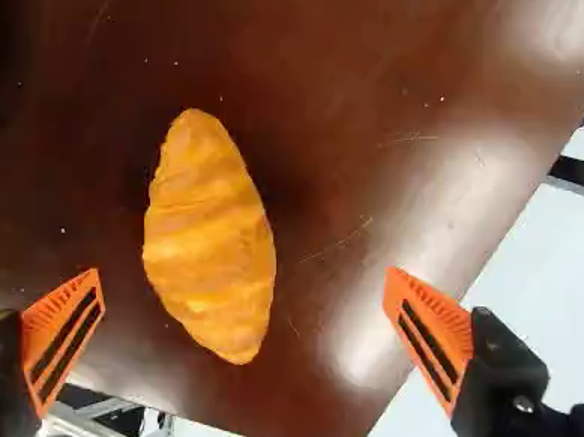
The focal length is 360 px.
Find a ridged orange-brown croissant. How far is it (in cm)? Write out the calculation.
Location: (209, 244)
Edges: (205, 346), (216, 119)
Span in pixels = √((216 - 205)² + (346 - 119)²) = 227 px
Actual span ≈ 11.3 cm
Distance from the camera = focal length · actual span / span in pixels = 360 · 11.3 / 227 = 17.9 cm
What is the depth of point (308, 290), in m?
0.218
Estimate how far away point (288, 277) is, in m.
0.215
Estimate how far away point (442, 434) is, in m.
1.228
